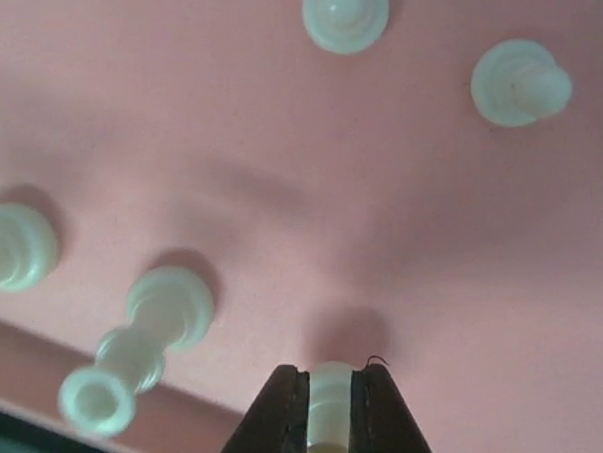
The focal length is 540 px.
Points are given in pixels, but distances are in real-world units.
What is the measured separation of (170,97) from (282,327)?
0.181ft

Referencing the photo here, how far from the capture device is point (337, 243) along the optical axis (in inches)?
4.52

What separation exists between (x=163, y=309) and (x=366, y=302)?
0.04 m

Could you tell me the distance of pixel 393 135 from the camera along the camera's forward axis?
106 mm

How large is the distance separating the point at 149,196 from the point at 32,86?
33mm

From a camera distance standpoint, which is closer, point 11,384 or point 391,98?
point 391,98

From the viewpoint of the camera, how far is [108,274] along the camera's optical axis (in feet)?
0.41

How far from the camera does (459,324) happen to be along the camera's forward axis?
11.7 centimetres

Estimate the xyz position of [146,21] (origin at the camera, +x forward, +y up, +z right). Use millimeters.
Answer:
(105, 40, -30)

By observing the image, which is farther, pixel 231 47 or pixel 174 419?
pixel 174 419

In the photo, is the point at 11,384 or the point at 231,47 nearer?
the point at 231,47

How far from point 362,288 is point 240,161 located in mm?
38

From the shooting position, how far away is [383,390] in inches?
3.16

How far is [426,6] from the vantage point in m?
0.10

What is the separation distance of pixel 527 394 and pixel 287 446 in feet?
0.25

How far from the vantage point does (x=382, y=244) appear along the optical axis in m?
0.11

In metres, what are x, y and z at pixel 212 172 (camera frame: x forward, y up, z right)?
(0.114, 0.011, -0.018)

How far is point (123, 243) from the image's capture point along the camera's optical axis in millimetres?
121

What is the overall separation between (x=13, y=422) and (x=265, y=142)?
85mm

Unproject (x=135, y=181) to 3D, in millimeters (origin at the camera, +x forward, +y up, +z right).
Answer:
(116, 10, -35)

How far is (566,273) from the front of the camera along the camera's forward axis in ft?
0.36
